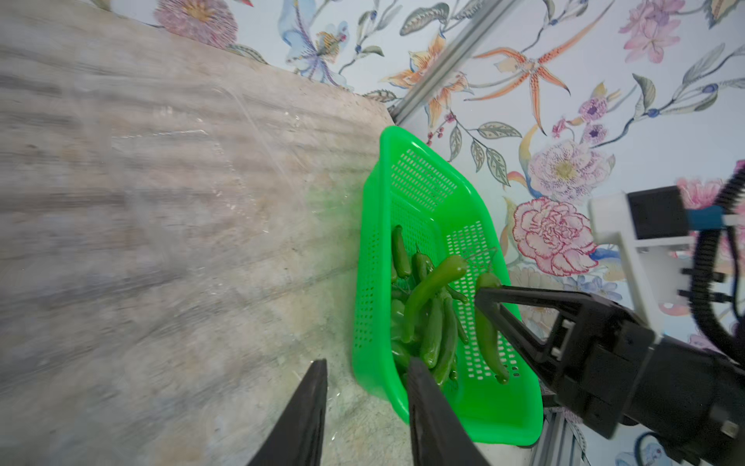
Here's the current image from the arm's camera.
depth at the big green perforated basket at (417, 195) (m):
0.493
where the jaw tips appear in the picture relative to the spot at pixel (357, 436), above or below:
above
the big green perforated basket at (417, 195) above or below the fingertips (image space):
above
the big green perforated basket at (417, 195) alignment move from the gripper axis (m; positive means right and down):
[0.092, 0.084]
